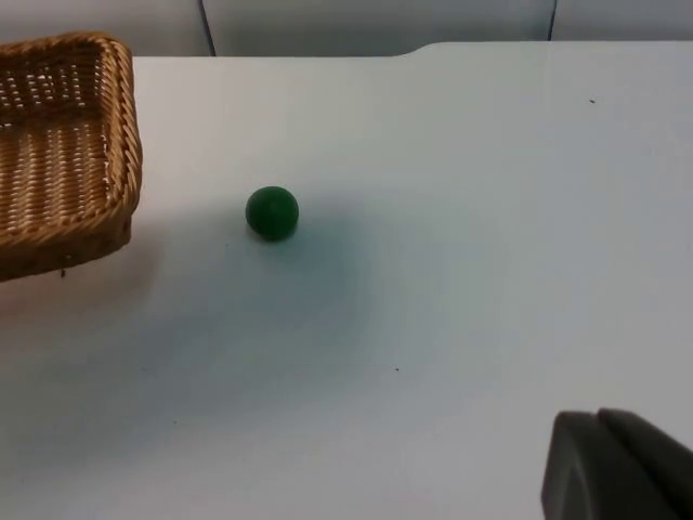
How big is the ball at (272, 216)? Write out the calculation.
Real span ≈ 4.6 cm
Edge pixels: (272, 186), (272, 242)
Apparent span = 242 − 186 = 56 px
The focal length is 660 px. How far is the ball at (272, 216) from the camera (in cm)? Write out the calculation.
Distance from the camera = focal length × real span / apparent span = 660 × 4.6 / 56 = 54.2 cm
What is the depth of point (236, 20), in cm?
79.3
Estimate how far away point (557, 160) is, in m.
0.597
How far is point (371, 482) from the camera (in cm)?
41.0
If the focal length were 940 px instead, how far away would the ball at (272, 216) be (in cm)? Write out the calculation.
Distance from the camera = focal length × real span / apparent span = 940 × 4.6 / 56 = 77.2 cm
